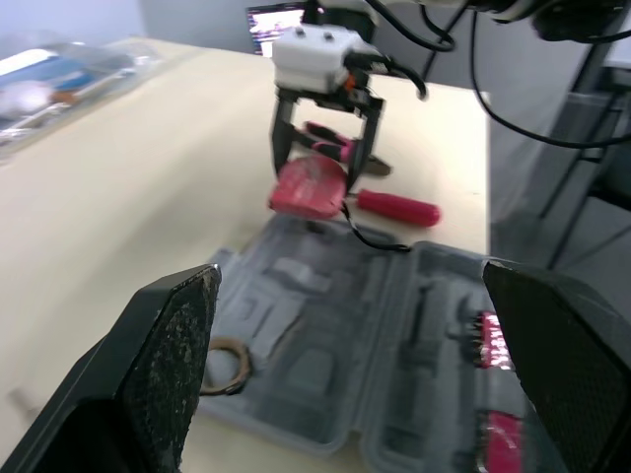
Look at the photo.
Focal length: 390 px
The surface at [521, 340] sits 8.5 cm from the camera.
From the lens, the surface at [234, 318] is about 27.2 cm away.
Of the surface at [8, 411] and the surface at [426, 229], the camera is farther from the surface at [426, 229].
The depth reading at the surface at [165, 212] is 37.4 cm.
